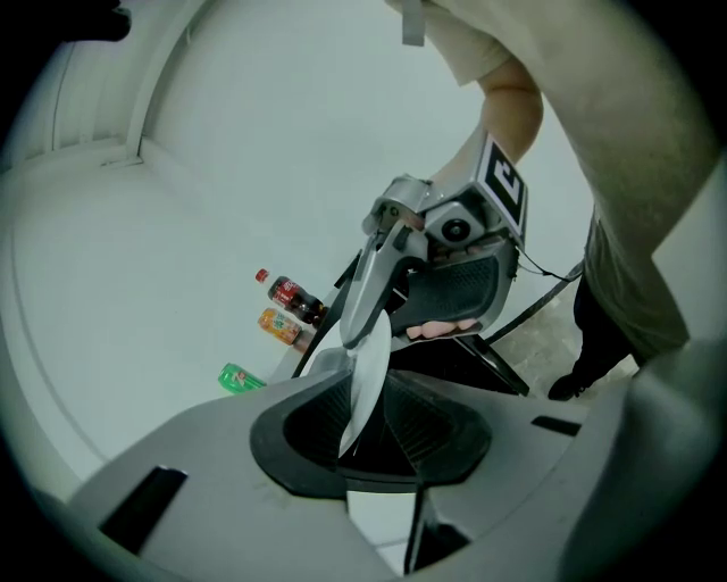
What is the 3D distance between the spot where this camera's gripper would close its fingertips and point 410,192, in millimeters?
127

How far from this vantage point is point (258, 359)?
19.43 inches

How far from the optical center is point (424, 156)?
0.53m

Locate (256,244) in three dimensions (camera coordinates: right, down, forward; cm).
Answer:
(-55.1, -22.2, 75.2)

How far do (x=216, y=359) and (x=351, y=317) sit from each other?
0.56m

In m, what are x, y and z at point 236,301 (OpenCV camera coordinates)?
(-0.495, 0.046, 0.560)

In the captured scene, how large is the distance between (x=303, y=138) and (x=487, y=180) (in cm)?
75.7

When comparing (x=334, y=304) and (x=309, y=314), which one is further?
(x=309, y=314)

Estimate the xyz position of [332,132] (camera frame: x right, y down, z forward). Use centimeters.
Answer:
(-13.1, -59.2, 50.6)

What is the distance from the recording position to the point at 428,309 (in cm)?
12.5

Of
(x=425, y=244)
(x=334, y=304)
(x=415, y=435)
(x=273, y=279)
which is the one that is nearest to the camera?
(x=415, y=435)

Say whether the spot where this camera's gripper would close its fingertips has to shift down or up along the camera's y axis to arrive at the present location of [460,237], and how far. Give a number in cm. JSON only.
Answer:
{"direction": "up", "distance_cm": 8.8}

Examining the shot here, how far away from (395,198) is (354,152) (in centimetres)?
62.0

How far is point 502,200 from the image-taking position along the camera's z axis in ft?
0.26

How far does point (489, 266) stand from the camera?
0.10 metres

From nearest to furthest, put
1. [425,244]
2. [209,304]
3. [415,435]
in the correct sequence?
[415,435] < [425,244] < [209,304]

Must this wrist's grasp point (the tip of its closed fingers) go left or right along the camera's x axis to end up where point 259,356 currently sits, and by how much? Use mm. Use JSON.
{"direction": "left", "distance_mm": 371}

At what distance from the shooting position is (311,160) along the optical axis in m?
0.56

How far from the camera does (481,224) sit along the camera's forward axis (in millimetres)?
91

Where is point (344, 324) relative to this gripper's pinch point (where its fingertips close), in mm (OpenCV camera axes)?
(-26, -25, 28)

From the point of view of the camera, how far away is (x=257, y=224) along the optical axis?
2.314 feet

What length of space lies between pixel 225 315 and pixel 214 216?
0.58 m

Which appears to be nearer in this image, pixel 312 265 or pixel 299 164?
pixel 299 164

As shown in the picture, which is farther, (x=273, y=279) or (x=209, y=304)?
(x=209, y=304)

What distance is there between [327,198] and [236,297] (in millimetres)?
530

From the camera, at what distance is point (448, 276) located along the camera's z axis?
0.13 metres

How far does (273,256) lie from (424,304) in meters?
0.84
